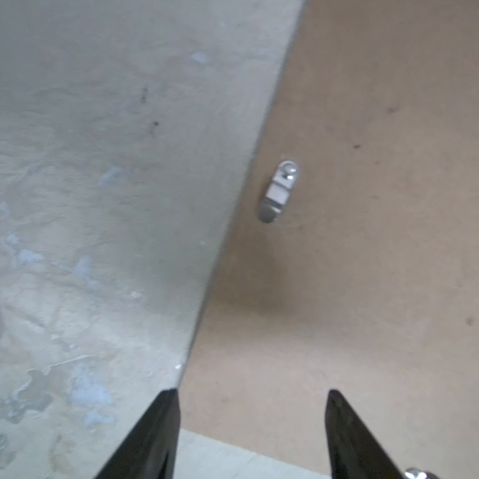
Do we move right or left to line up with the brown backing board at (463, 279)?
Right.

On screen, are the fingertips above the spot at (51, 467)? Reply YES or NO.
YES.

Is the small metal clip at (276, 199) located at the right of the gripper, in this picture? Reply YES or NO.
YES.

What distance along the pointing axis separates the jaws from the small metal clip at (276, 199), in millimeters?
49 mm.

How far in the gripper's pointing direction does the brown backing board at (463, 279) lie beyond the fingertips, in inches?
1.6 in.

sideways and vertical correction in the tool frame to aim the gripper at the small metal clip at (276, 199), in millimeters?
12 mm to the right and 48 mm up.

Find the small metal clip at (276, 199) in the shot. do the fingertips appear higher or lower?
Lower.

